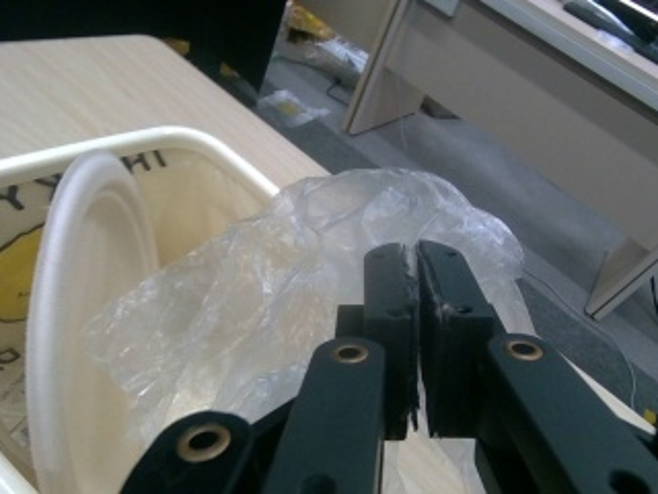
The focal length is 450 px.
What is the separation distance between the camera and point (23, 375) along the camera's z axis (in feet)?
0.889

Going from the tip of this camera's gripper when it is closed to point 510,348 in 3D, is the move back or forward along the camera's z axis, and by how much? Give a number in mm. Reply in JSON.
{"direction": "back", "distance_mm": 44}

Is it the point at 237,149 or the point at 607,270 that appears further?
the point at 607,270

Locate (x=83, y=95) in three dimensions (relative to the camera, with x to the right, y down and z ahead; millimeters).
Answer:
(-251, -156, 480)

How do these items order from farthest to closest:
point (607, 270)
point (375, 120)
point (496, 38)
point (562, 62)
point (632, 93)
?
point (375, 120) > point (607, 270) > point (496, 38) > point (562, 62) > point (632, 93)

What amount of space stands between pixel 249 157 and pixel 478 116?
48.72 inches

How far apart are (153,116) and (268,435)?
0.492m

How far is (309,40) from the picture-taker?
2.265 metres

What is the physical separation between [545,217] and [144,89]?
6.059 feet

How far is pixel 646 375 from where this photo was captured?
1420 millimetres

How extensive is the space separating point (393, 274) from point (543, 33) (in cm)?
146.0

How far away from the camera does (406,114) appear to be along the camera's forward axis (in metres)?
2.104

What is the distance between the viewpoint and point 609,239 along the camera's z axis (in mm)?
1979

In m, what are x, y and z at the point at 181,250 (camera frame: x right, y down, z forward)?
(-0.096, 0.002, 0.305)

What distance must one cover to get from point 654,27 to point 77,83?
177.7 centimetres

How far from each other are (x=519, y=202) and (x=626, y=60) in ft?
2.787

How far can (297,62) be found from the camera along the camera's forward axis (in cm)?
216.6

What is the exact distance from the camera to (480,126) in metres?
1.527

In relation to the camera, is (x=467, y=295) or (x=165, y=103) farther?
(x=165, y=103)

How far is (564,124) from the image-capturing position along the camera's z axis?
1348 millimetres

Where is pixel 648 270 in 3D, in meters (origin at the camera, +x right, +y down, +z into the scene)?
(1.034, 0.077, 1.355)

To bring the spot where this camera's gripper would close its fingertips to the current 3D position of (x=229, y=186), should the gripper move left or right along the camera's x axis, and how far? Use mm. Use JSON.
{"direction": "left", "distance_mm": 75}

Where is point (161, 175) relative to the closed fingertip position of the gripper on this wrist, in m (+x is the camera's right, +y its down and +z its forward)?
(-0.113, -0.047, 0.151)

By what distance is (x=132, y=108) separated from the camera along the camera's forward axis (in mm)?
492

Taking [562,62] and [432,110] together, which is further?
[432,110]

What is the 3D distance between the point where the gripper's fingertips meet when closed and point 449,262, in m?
0.021

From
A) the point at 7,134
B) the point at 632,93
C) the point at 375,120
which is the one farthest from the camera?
the point at 375,120
